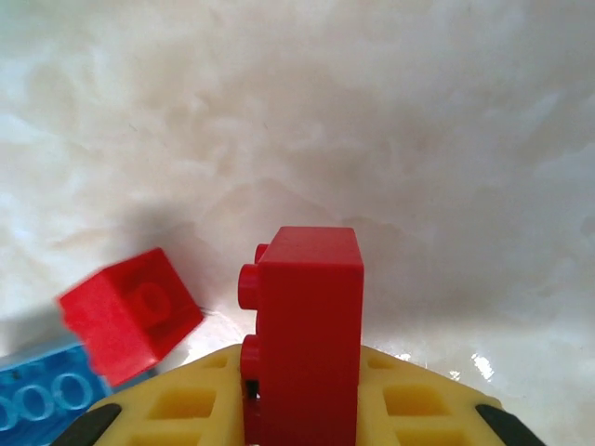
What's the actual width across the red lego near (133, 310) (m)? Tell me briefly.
About 0.035m across.

